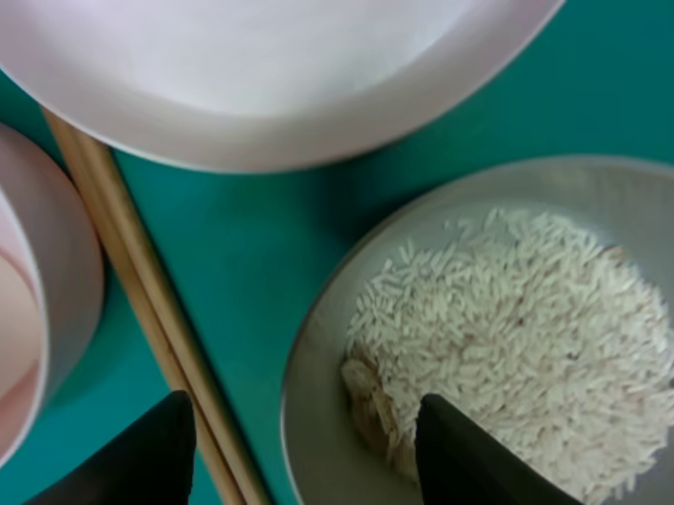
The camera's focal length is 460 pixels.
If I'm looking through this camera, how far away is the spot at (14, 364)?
The depth is 5.3 in.

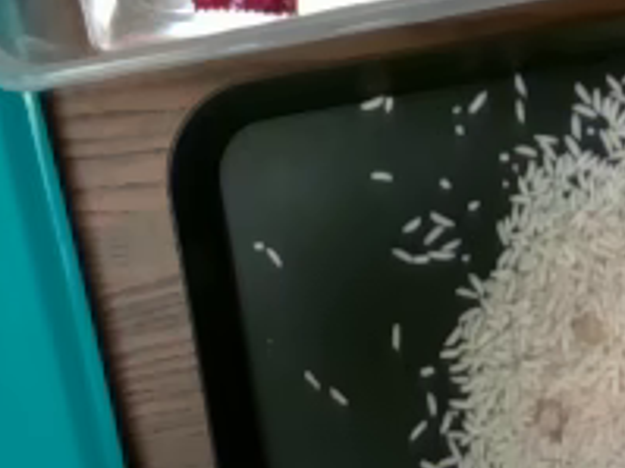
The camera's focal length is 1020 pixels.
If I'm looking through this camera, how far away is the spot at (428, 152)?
The depth is 11.8 in.

